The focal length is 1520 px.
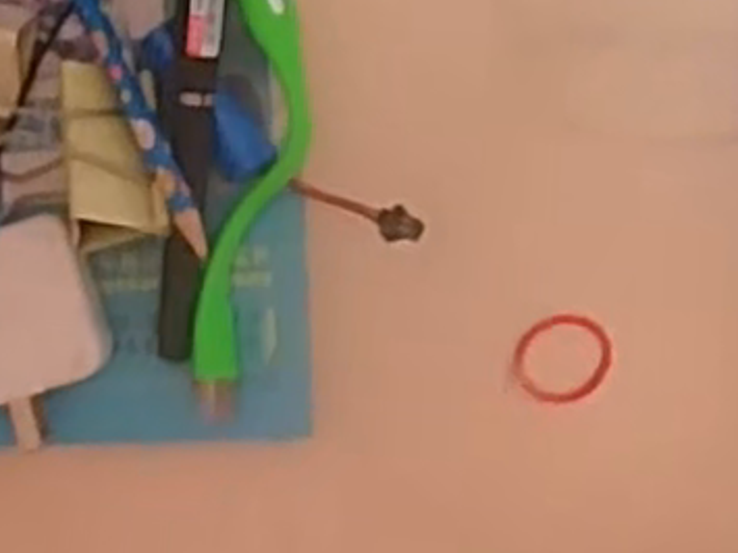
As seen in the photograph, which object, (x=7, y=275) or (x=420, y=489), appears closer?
(x=7, y=275)

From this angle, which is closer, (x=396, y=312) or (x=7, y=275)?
(x=7, y=275)

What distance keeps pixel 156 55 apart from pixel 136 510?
146mm

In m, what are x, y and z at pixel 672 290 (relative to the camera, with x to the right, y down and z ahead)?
(0.092, 0.004, 0.474)

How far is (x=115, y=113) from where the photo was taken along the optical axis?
0.42 metres

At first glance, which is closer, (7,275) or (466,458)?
(7,275)

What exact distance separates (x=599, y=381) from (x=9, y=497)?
18.4 cm

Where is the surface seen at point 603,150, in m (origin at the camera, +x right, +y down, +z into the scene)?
(0.071, -0.038, 0.466)

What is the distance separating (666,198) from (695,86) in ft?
0.12

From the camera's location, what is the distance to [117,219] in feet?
1.37

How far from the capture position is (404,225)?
426 mm

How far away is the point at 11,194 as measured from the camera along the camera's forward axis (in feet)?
1.45

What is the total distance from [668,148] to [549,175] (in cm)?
3.7

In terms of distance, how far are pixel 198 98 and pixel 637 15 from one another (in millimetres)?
137

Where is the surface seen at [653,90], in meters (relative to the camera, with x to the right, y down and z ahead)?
(0.085, -0.056, 0.464)

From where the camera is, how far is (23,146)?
0.44m

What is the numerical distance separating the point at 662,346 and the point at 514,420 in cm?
5.0

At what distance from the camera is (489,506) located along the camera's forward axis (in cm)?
48.3

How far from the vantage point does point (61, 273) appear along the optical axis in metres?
0.42

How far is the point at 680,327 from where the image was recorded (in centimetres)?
47.5

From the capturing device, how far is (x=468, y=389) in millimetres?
478
